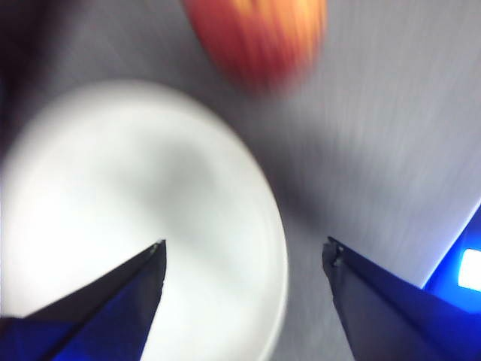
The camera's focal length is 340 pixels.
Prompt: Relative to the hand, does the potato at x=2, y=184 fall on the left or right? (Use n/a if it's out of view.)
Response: n/a

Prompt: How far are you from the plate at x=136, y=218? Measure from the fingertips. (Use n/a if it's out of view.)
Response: About 11.9 cm

